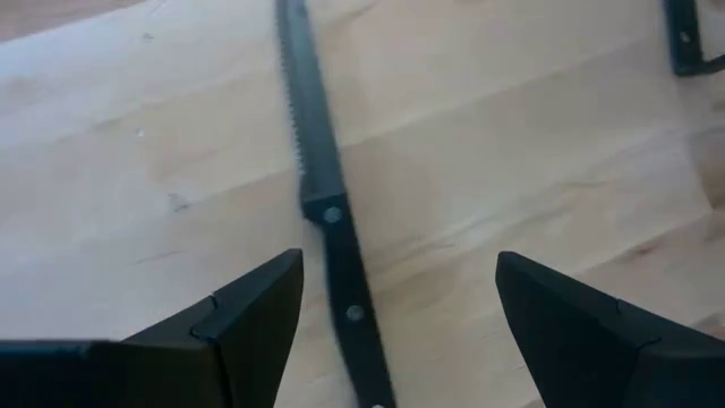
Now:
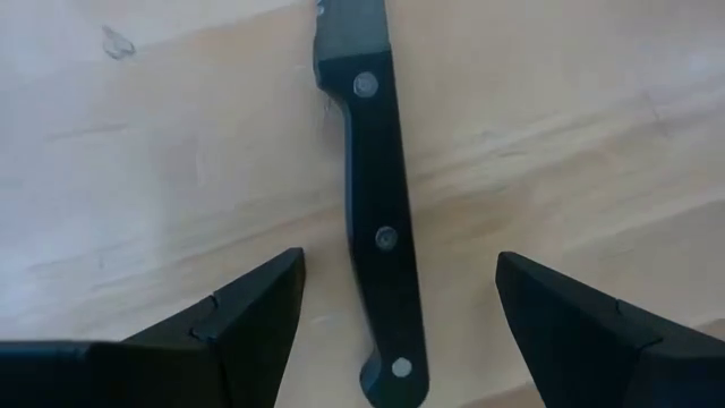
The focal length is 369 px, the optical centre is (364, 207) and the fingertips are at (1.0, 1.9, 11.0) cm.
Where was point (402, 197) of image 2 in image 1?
[362, 286]
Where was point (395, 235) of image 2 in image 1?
[362, 310]
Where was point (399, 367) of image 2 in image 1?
out of view
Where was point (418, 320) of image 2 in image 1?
[385, 379]
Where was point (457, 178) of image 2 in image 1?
[403, 267]
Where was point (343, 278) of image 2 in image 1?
[328, 345]
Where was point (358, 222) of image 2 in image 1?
[335, 304]
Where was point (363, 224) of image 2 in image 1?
[338, 308]
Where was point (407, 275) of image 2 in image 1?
[372, 342]
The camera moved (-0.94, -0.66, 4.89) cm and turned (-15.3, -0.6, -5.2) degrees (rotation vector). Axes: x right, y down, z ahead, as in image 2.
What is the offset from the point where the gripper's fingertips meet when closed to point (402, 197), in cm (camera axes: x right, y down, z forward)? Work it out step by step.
In image 1: (362, 286)
Lens distortion: small
Without the rotation = (362, 286) rotated by (15.3, 0.6, 5.2) degrees = (363, 186)
Shift in x = 363 - 402 = -39 px
Pixels from centre = 363 - 364 = -1 px
Depth = (focal length · move right - pixels from centre · move ahead) / shift = (369 · (-0.94) - (-1) · 4.89) / (-39) = (-346.86 - (-4.89)) / (-39) = -341.97 / (-39) = 8.8 cm
Right of the camera = (x - centre x) · depth / focal length = (402 - 364) · 8.8 / 369 = 0.9 cm
Down from the camera = (y - centre y) · depth / focal length = (197 - 207) · 8.8 / 369 = -0.2 cm
Offset = (right, down, depth) - fingertips = (0.9, -0.2, 8.8) - (1.0, 1.9, 11.0) = (-0.1, -2.1, -2.2) cm
Between the fingers? no
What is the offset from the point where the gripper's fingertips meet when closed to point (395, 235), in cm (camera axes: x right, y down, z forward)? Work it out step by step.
In image 1: (362, 310)
Lens distortion: small
Without the rotation = (362, 310) rotated by (15.3, 0.6, 5.2) degrees = (361, 209)
Shift in x = 361 - 395 = -34 px
Pixels from centre = 361 - 364 = -3 px
Depth = (focal length · move right - pixels from centre · move ahead) / shift = (369 · (-0.94) - (-3) · 4.89) / (-34) = (-346.86 - (-14.67)) / (-34) = -332.19 / (-34) = 9.8 cm
Right of the camera = (x - centre x) · depth / focal length = (395 - 364) · 9.8 / 369 = 0.8 cm
Down from the camera = (y - centre y) · depth / focal length = (235 - 207) · 9.8 / 369 = 0.7 cm
Offset = (right, down, depth) - fingertips = (0.8, 0.7, 9.8) - (1.0, 1.9, 11.0) = (-0.2, -1.2, -1.2) cm
Between the fingers? maybe
